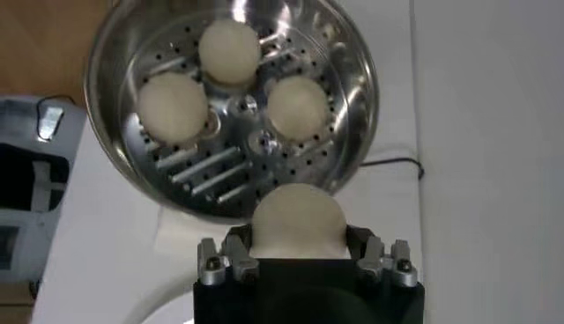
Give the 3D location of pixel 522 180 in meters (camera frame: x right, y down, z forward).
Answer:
(0.301, 0.020, 0.368)

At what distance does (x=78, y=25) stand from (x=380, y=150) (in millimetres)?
1429

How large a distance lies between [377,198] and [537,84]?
28.0 centimetres

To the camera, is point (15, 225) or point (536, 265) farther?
point (15, 225)

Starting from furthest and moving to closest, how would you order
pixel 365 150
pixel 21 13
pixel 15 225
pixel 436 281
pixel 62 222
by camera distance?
1. pixel 21 13
2. pixel 15 225
3. pixel 436 281
4. pixel 62 222
5. pixel 365 150

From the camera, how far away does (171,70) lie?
358 millimetres

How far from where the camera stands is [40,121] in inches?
38.29

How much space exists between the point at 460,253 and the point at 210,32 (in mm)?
477

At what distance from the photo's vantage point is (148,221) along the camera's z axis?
1.477 feet

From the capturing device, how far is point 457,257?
0.455 metres

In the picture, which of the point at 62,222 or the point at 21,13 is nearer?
the point at 62,222

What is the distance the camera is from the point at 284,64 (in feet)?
1.287

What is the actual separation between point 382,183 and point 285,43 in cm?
31.0

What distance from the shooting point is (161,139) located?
0.323 m

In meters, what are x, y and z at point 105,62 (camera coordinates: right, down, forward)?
(-0.181, -0.103, 0.291)

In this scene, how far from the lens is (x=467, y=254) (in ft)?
1.430

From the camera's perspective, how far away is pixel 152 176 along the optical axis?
1.047 feet

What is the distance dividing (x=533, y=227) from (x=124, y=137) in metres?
0.487

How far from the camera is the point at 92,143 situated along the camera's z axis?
0.465 m

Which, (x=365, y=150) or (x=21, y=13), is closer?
(x=365, y=150)

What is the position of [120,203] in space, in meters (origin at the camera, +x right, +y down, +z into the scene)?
(-0.255, 0.059, 0.448)

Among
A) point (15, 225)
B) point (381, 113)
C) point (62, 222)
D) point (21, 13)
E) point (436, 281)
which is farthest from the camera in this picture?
point (21, 13)

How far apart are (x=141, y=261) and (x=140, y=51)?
11.68 inches
